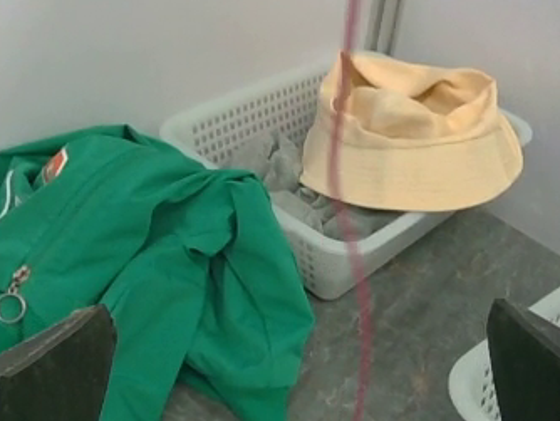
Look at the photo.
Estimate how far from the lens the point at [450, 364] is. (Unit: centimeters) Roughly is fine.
Depth: 58 cm.
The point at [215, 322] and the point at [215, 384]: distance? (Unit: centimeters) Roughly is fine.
5 cm
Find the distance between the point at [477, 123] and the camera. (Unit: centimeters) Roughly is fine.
Close to 62 cm.
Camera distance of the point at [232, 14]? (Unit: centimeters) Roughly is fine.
Somewhere near 69 cm.
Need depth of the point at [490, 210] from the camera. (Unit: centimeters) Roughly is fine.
80 cm.
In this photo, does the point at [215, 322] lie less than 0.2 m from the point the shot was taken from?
No.
